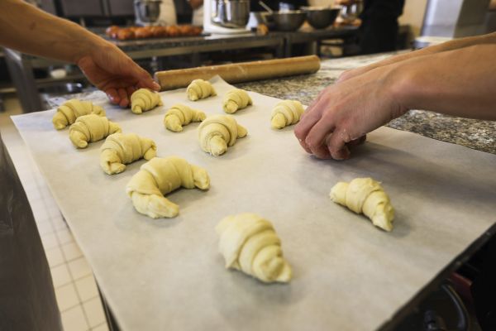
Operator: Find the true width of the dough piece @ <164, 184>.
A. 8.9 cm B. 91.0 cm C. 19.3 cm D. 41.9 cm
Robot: A. 8.9 cm
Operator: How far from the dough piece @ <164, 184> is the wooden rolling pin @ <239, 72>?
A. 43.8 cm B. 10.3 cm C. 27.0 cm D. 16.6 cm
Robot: A. 43.8 cm
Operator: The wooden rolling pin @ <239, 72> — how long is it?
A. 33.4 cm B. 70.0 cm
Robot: A. 33.4 cm
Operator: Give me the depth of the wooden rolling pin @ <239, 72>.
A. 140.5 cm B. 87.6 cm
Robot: B. 87.6 cm
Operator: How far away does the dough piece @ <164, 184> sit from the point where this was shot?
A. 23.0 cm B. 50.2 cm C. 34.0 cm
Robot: B. 50.2 cm
